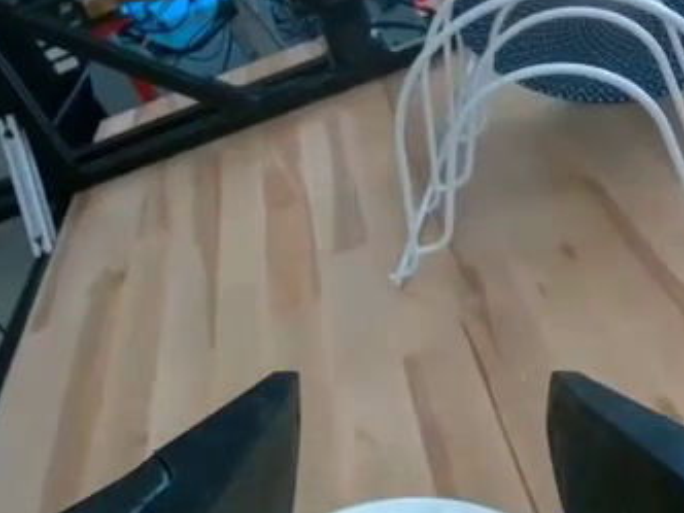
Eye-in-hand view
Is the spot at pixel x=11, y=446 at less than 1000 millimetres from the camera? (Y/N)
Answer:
Y
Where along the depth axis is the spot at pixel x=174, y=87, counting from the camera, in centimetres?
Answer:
Roughly 73.8 centimetres
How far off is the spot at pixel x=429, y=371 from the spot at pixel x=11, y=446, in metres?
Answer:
Roughly 0.310 metres
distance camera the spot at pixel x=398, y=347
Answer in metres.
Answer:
Roughly 0.432 metres
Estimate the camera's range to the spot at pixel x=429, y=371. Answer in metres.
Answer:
Roughly 0.407 metres
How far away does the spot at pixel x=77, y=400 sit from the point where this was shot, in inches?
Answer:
Roughly 20.0 inches
